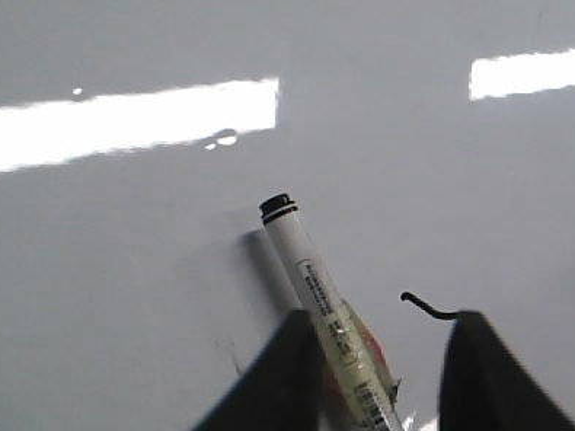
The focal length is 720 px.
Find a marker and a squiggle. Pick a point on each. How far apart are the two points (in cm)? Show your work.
Marker: pixel (334, 331), depth ≈ 27.8 cm
Squiggle: pixel (422, 303), depth ≈ 32.9 cm
Difference across the image ≈ 3.7 cm
Depth difference = 32.9 - 27.8 = 5.1 cm
Distance = √(difference across the image² + depth difference²) = √(3.7² + 5.1²) = 6.3 cm
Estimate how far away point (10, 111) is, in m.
0.263
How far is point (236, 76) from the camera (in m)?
0.322
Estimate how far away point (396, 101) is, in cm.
36.9
